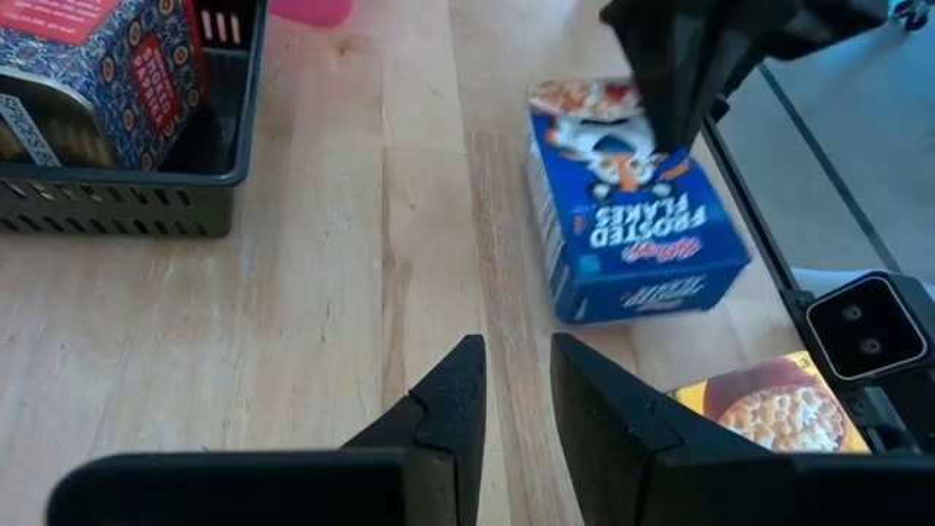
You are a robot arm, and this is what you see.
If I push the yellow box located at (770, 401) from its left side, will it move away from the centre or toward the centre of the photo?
away from the centre

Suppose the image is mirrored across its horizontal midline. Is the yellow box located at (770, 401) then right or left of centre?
right

